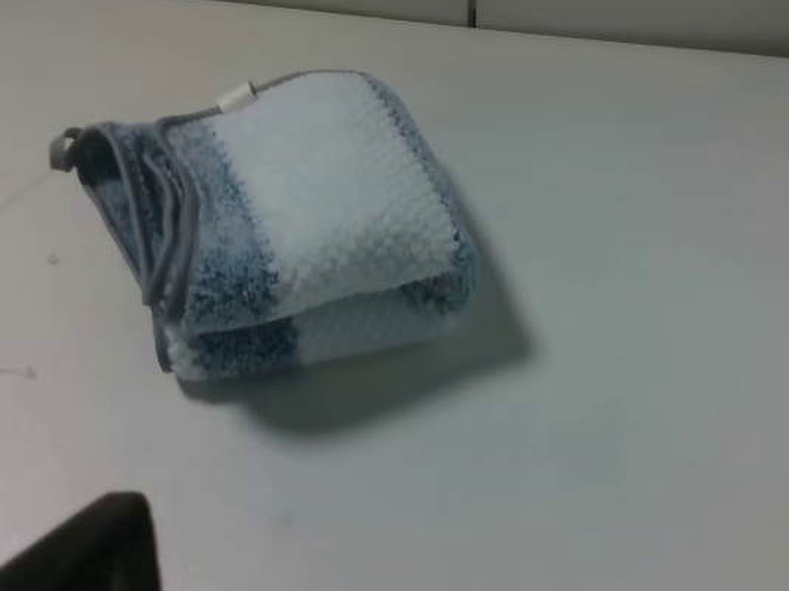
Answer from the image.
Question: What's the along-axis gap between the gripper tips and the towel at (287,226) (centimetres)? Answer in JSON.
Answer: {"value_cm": 30.3}

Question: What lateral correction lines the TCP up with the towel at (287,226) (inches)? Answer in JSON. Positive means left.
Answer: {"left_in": 3.5}

